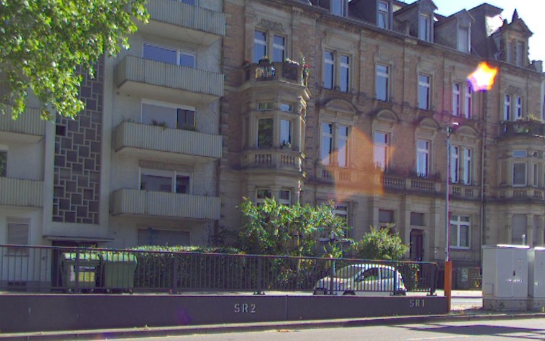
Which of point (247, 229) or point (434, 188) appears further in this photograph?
point (434, 188)

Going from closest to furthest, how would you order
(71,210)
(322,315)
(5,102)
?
(322,315) < (5,102) < (71,210)

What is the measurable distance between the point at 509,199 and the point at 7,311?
34.0 metres

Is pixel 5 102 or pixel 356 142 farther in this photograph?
pixel 356 142

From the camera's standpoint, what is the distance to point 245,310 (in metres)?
15.3

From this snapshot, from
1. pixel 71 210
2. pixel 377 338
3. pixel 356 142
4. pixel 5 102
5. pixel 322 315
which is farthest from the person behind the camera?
pixel 356 142

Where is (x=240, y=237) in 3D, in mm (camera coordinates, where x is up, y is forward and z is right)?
(-2856, 27048, -1455)

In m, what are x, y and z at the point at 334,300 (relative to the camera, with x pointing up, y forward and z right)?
(-3.47, 16.82, 1.72)

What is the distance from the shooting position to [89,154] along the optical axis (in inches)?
1058

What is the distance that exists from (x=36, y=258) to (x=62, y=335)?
1411 cm

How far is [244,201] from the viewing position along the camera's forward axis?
26.4m

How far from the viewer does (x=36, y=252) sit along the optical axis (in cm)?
2529

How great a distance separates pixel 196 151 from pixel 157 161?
1929mm

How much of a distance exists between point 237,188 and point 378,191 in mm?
9381

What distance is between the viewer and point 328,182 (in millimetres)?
33516

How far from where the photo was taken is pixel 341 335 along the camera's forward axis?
12.3 m

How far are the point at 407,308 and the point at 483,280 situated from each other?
4.04 meters

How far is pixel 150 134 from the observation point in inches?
1064

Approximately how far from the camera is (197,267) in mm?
25282

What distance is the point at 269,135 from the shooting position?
35.7 meters

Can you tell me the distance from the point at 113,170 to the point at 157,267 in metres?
5.28

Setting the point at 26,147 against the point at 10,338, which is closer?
the point at 10,338

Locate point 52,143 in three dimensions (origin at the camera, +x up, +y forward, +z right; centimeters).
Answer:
(110, 2640, -944)
